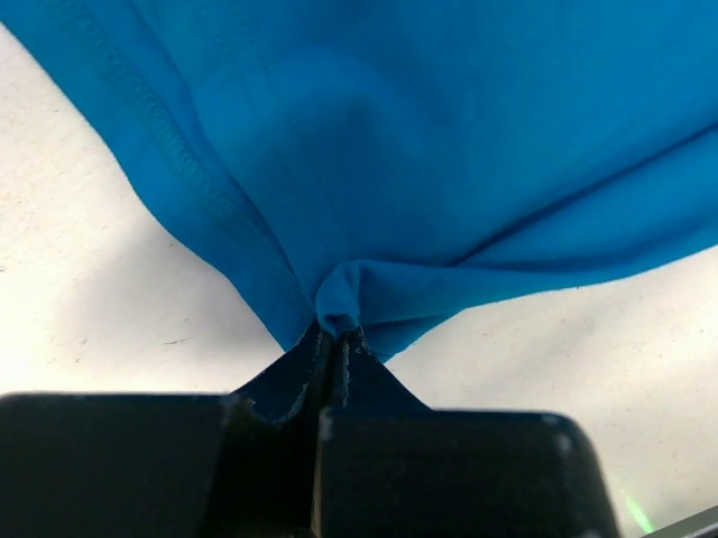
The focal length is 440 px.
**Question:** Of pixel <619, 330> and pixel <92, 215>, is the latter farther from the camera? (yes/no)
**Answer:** no

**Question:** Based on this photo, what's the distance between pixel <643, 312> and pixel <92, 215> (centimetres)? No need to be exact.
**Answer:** 20 cm

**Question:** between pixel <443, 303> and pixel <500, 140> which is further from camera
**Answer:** pixel <443, 303>

